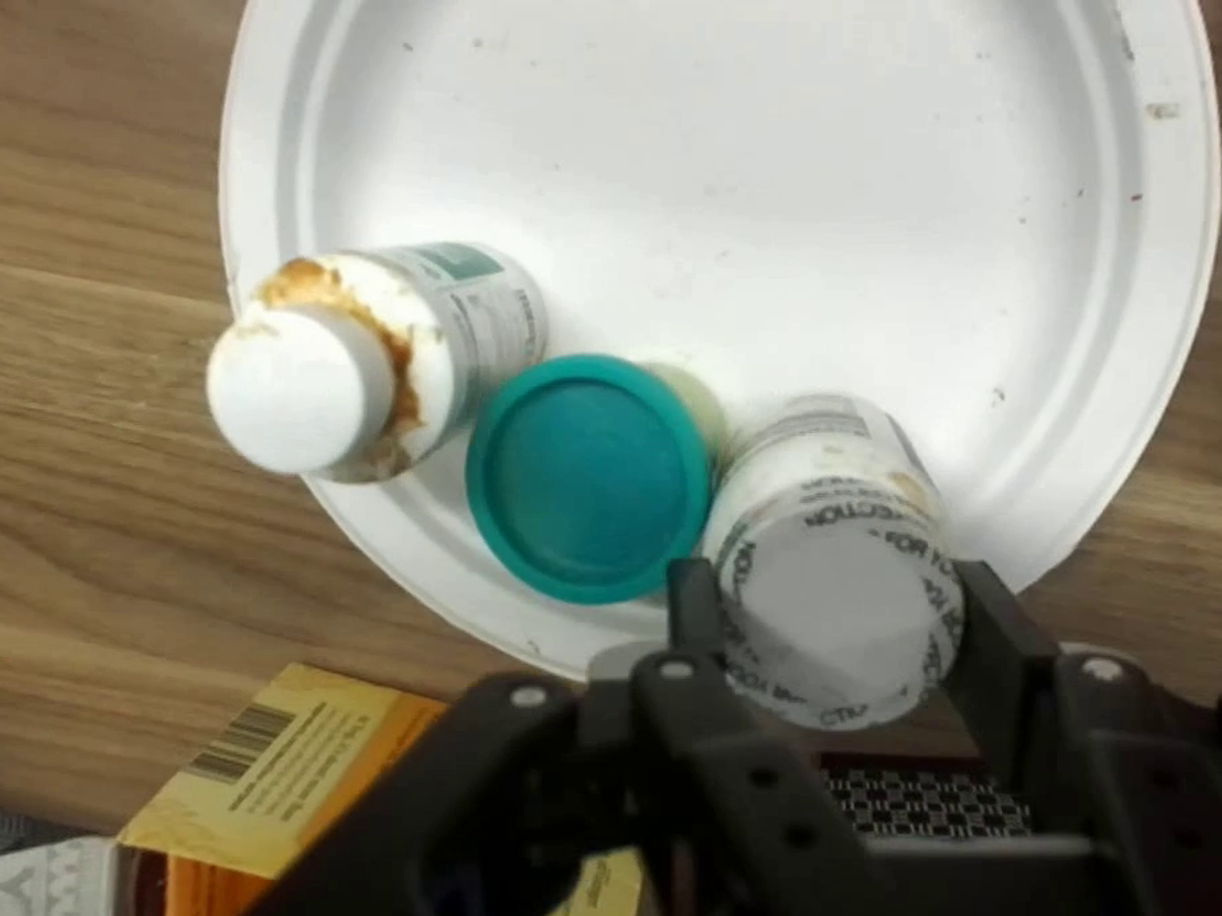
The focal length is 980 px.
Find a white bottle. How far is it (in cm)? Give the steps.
Position in the image: (377, 337)
Edges: (366, 251), (388, 478)
Apparent span = √((388 - 366)² + (478 - 251)²) = 228 px
Actual span ≈ 4.0 cm
Depth = focal length × actual span / apparent span = 980 × 4.0 / 228 = 17.2 cm
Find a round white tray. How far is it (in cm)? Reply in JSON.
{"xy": [872, 199], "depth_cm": 22.8}
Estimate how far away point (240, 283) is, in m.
0.236
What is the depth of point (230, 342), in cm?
15.4
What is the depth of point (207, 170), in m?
0.247
